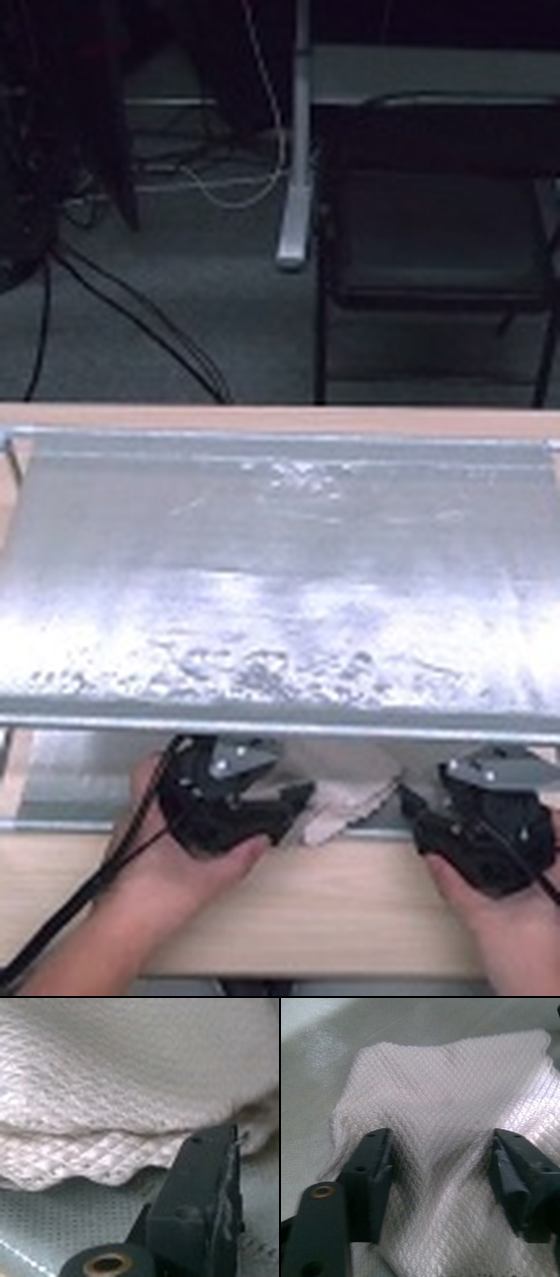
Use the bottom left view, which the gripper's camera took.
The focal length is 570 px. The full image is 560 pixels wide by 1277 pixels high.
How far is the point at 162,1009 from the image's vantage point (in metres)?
0.136

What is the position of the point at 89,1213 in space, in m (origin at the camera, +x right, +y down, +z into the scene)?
(-0.008, 0.013, 0.104)

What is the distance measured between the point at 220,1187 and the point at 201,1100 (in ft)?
0.113

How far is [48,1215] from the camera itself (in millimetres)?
106

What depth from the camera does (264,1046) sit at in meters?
0.114

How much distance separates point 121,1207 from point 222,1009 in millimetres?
53

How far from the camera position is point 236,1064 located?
112 mm

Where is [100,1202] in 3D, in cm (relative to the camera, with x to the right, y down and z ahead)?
(-0.6, 1.2, 10.5)

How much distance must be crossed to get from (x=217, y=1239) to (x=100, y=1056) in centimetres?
5.9

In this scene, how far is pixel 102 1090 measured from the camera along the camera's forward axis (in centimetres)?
11.0

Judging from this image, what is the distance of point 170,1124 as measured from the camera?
10.4cm

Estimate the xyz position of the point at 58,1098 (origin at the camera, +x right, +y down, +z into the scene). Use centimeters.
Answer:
(-1.3, -0.7, 10.7)

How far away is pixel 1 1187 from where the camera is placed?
4.43 inches

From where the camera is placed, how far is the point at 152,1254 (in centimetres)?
6.8

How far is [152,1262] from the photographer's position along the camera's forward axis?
66 millimetres

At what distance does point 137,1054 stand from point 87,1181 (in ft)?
0.099

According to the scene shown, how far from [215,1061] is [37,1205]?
4.3 centimetres
